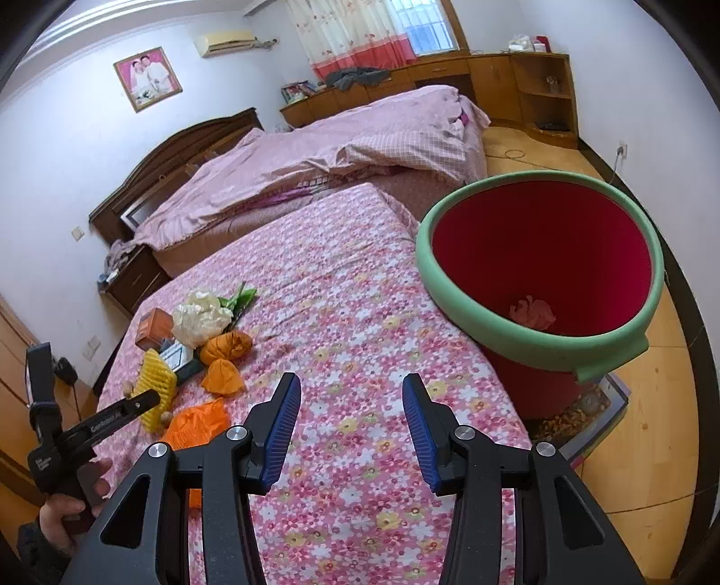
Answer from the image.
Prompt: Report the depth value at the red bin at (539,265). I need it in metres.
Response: Around 0.33 meters.

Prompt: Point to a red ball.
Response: I can't find the red ball in this picture.

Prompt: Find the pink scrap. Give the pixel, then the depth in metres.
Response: (531,313), 0.37 meters

